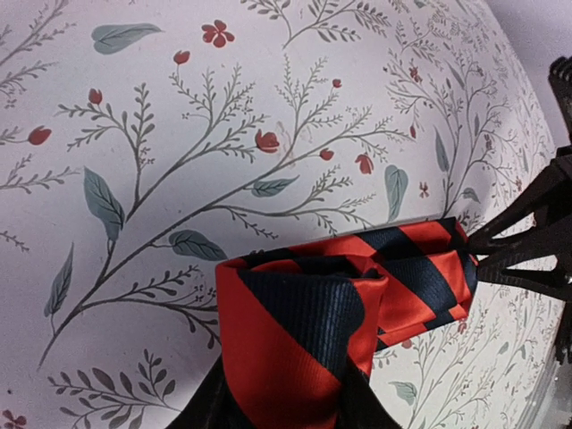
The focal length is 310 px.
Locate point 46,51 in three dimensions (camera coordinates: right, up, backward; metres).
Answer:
(-0.103, 0.069, -0.092)

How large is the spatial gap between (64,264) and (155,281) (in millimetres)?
35

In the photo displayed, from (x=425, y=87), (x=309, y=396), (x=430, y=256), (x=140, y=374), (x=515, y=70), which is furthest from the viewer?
(x=515, y=70)

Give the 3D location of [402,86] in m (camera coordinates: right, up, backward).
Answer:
(0.079, 0.083, -0.182)

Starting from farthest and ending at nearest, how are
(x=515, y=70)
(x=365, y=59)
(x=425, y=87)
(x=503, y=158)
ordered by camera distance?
(x=515, y=70)
(x=503, y=158)
(x=425, y=87)
(x=365, y=59)

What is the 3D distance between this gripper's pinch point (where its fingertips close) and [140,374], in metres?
0.06

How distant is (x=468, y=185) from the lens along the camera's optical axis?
7.97 inches

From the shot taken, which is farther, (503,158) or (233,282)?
(503,158)

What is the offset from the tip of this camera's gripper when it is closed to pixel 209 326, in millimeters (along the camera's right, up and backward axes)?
(-29, 7, -17)

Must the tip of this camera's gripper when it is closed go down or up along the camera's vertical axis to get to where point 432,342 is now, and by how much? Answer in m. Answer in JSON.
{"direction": "down", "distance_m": 0.032}

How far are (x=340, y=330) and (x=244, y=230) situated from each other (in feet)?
0.22

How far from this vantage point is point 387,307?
0.13 m

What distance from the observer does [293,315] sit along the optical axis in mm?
64

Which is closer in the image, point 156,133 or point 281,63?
point 156,133

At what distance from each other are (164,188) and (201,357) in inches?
2.66

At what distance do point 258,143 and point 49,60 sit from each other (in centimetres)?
10.3

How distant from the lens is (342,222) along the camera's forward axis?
0.473ft

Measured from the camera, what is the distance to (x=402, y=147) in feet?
0.56

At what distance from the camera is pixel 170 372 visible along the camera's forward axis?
0.10 m

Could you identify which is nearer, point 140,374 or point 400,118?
point 140,374

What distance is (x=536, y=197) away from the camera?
133mm

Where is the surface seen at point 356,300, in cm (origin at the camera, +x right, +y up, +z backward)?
(1.7, -2.2, -7.0)

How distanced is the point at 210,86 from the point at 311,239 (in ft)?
0.27

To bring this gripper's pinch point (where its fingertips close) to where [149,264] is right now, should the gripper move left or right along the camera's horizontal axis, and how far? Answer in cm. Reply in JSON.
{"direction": "left", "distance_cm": 5.0}

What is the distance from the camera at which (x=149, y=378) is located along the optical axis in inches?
3.82

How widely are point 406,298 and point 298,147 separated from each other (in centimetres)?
8.8

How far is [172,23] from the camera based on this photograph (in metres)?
0.12
